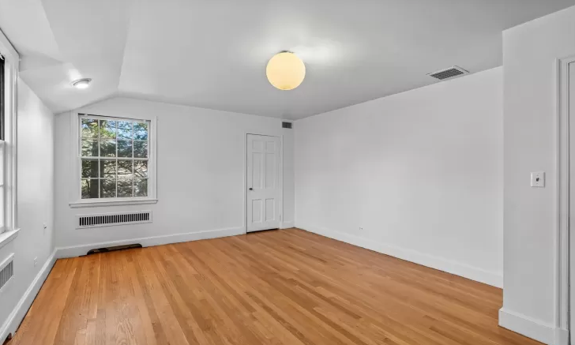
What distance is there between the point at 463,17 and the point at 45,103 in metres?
4.67

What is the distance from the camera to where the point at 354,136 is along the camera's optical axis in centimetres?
520

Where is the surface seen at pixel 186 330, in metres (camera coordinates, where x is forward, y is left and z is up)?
(2.35, 0.85, -1.32)

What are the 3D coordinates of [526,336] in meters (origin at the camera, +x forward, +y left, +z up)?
(2.30, -1.94, -1.33)

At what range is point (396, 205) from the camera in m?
4.45

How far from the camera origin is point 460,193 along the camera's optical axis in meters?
3.68

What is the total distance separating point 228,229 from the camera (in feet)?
19.0

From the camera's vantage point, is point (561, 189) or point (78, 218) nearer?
point (561, 189)

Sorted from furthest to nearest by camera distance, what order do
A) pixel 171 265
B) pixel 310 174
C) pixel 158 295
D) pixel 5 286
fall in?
pixel 310 174, pixel 171 265, pixel 158 295, pixel 5 286

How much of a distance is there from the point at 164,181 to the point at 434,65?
456 cm

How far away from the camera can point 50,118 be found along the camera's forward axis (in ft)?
13.0

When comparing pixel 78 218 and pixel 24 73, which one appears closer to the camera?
pixel 24 73

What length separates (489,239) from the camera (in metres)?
3.40

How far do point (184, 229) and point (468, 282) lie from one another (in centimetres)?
455

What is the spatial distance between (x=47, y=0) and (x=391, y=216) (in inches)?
179

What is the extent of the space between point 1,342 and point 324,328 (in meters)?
2.47

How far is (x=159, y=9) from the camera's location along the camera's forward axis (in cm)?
213

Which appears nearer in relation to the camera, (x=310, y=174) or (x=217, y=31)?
(x=217, y=31)

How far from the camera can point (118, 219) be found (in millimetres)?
4726

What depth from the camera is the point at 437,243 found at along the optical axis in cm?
391

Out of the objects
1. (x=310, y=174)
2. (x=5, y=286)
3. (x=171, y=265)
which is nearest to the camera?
(x=5, y=286)

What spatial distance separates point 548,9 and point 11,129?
442cm

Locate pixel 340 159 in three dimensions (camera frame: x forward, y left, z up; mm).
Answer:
(5472, -1029, 259)
